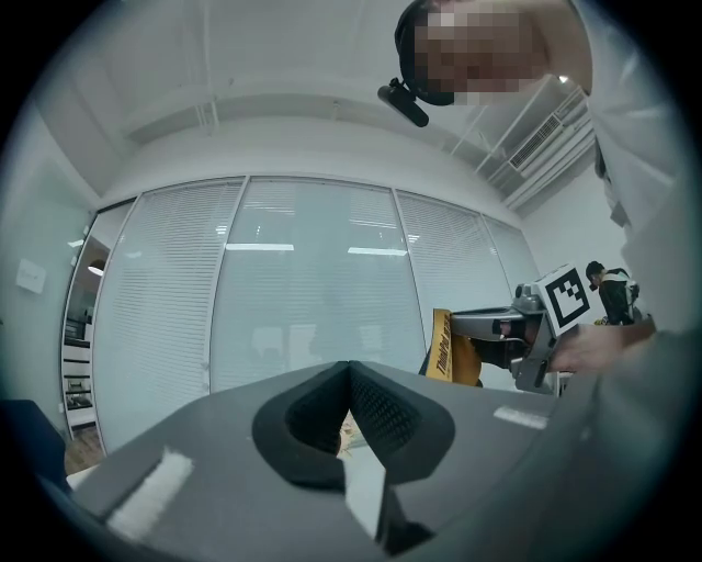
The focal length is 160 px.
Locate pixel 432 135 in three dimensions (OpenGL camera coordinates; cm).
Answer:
(108.7, 195.9, -167.9)

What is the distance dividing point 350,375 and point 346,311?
0.693 metres

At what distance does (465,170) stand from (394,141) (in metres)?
1.130

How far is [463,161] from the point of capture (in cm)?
194.6

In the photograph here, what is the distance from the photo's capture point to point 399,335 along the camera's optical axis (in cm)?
80.3

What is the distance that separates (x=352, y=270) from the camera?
87.4cm

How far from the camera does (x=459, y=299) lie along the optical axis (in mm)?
973

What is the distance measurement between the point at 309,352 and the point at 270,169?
1.248m

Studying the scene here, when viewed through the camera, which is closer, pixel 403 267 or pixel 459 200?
pixel 403 267

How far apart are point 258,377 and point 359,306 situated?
0.566 m

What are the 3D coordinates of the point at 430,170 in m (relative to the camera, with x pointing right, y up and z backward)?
(0.841, 1.179, -1.492)

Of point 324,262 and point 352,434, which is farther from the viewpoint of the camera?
point 324,262

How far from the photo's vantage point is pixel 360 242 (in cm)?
95.1

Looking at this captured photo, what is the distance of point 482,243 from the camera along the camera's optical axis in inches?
49.73

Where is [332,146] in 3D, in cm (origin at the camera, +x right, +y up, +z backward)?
(-17.6, 122.2, -126.4)

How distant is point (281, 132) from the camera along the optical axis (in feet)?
4.008

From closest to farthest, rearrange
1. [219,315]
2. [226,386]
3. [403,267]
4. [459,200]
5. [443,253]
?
[226,386] → [219,315] → [403,267] → [443,253] → [459,200]

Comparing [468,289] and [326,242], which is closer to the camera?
[326,242]

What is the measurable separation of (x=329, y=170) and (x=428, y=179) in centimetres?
97.6

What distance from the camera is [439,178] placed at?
1478mm

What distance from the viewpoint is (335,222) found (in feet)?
3.165

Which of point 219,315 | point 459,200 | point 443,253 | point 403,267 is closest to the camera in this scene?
point 219,315

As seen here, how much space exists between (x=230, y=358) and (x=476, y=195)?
2.644m
